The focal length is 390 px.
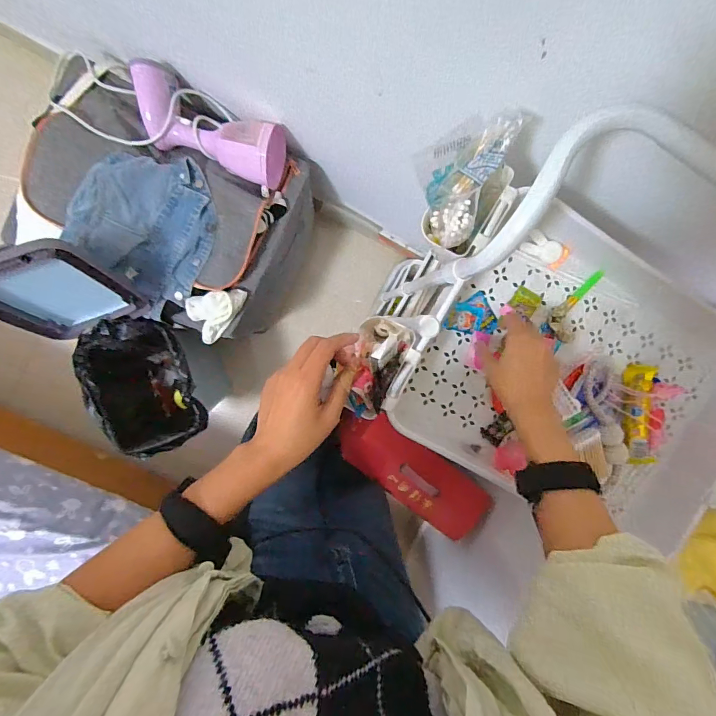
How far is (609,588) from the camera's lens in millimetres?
264

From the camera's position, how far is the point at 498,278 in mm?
485

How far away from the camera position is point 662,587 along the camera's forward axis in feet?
0.876

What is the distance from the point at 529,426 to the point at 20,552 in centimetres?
89.4

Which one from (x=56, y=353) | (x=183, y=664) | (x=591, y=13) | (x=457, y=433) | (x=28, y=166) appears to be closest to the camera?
(x=183, y=664)

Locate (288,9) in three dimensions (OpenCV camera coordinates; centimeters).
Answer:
(-14.1, -70.6, 79.3)

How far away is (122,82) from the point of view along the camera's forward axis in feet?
2.669

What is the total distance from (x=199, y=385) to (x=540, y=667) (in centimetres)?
96.5

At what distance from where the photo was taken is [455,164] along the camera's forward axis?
1.284 feet

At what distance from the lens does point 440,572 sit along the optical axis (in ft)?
3.164

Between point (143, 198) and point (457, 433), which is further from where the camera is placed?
point (143, 198)

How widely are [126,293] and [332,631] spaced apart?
0.698 m

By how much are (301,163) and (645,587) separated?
2.772ft

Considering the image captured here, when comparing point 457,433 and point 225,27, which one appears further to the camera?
point 225,27

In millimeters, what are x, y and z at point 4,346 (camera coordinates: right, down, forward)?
(-1024, -32, 1134)

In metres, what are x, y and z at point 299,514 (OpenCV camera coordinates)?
(-0.084, 0.225, 0.561)

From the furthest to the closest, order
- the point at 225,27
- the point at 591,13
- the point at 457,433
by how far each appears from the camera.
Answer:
the point at 225,27, the point at 591,13, the point at 457,433

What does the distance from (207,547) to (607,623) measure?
29.2cm

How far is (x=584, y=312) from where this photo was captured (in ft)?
1.627

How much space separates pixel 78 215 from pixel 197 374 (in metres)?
0.453

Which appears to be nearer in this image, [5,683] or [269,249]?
[5,683]

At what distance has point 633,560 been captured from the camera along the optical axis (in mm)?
278

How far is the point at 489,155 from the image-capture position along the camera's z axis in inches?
15.13
